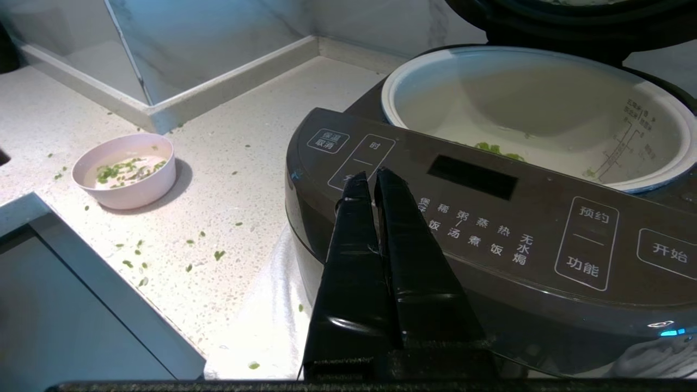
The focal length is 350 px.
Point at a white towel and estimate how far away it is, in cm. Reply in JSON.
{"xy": [262, 341], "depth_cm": 28.8}
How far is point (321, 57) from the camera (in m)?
0.672
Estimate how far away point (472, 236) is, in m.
0.143
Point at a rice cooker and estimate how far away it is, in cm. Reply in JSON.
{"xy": [536, 138], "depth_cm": 36.7}
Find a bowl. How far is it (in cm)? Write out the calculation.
Position in the image: (124, 172)
Opposite edges: (77, 183), (175, 162)
Apparent size = sqrt((175 - 77)^2 + (183 - 162)^2) = 100 px
Physical size ≈ 11.8 cm
Distance from the camera = focal length * physical size / apparent size = 350 * 11.8 / 100 = 41.3 cm
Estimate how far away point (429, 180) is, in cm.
17.1
